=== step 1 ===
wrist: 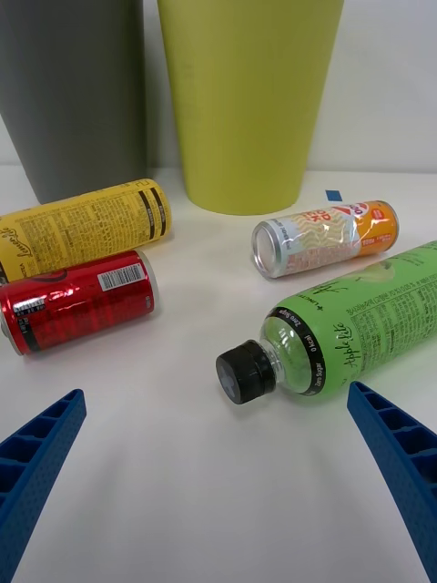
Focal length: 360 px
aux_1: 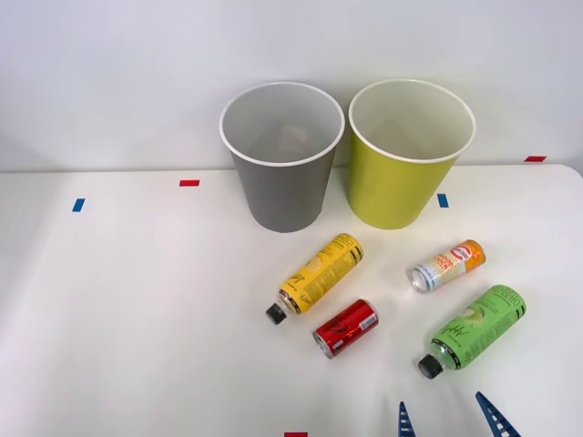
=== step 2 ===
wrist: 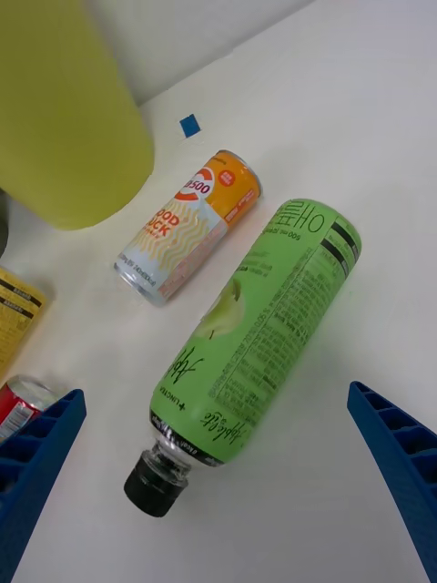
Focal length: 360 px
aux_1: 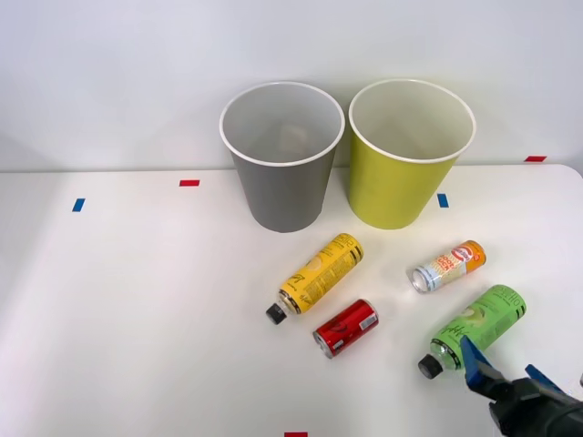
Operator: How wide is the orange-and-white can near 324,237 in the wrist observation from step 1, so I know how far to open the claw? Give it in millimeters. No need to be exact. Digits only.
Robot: 51
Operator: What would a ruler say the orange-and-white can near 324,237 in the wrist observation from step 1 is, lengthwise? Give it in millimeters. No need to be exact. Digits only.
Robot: 141
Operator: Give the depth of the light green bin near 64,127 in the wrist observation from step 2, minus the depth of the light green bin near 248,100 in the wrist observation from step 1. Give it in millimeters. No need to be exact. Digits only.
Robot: -55
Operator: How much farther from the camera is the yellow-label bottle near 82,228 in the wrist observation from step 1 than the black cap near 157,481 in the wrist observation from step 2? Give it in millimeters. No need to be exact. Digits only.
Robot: 127
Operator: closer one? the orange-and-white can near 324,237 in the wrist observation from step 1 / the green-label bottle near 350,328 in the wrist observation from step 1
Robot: green-label bottle
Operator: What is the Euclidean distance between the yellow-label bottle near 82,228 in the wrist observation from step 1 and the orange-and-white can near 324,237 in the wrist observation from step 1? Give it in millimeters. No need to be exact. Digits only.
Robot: 216
